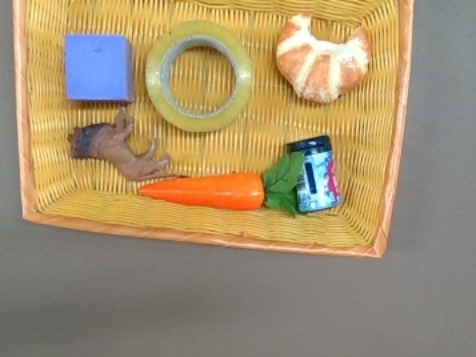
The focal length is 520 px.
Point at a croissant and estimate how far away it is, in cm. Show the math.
Pixel: (322, 71)
Edge pixels: (277, 50), (366, 70)
Apparent size = √((366 − 277)² + (70 − 50)²) = 91 px
Physical size ≈ 9.5 cm
Depth = focal length × physical size / apparent size = 520 × 9.5 / 91 = 54.3 cm
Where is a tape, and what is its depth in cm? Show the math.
Pixel: (188, 35)
Edge pixels: (199, 20), (199, 131)
Apparent size = 131 − 20 = 111 px
Physical size ≈ 11.2 cm
Depth = focal length × physical size / apparent size = 520 × 11.2 / 111 = 52.5 cm
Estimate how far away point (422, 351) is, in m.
0.647
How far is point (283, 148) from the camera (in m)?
0.596
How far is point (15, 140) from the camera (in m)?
0.591
